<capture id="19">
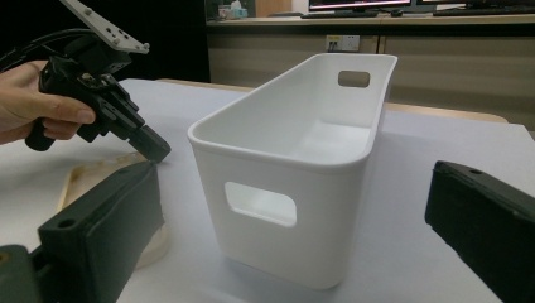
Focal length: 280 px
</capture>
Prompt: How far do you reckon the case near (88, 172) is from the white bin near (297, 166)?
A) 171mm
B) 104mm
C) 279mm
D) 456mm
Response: C)

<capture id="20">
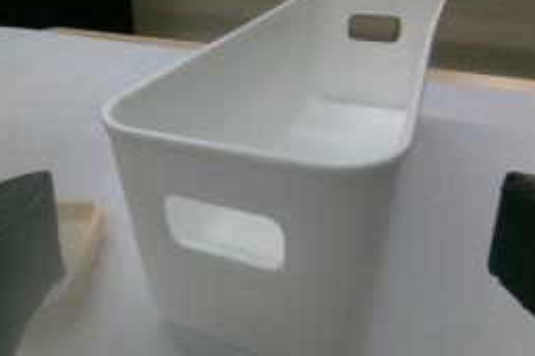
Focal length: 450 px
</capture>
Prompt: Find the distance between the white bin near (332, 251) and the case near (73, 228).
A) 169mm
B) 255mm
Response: A)

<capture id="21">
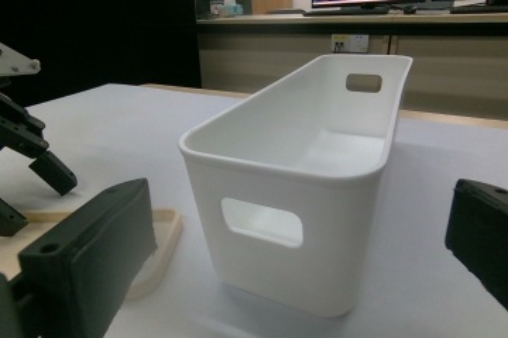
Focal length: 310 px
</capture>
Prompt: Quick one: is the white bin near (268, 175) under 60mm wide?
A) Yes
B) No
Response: B)

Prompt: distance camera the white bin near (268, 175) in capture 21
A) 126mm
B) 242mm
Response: A)

